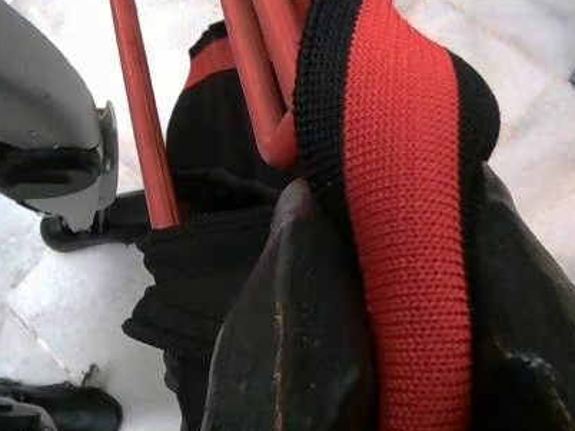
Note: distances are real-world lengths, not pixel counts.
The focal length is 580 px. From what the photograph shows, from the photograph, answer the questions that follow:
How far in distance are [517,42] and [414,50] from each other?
0.986 meters

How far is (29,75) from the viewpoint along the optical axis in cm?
37.2

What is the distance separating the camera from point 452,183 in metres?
0.062

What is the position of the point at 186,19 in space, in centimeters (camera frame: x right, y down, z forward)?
(-15.1, -29.7, 90.6)

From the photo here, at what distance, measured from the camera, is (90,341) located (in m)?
0.778

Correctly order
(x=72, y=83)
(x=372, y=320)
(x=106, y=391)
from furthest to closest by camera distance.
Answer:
(x=106, y=391)
(x=72, y=83)
(x=372, y=320)

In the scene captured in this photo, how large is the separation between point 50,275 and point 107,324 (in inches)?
3.93

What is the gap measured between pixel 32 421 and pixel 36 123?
233 millimetres

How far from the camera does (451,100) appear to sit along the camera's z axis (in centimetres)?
6.5

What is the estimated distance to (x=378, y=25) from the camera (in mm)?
67

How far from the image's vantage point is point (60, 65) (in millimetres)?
417

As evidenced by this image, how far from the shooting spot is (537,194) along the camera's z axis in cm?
88.8

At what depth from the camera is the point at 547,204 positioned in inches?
34.84

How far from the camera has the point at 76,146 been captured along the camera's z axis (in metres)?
0.458

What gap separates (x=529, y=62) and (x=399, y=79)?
982mm

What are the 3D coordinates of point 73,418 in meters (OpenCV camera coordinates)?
(-0.261, 0.249, 0.734)

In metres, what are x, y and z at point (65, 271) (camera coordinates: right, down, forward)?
(-0.292, 0.074, 0.797)

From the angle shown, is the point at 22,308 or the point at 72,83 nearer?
the point at 72,83

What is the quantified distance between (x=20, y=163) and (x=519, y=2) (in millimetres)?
847

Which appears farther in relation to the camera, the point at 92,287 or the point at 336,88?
the point at 92,287

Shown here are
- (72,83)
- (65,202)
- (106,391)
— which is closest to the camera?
(72,83)

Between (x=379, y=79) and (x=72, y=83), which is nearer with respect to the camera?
(x=379, y=79)
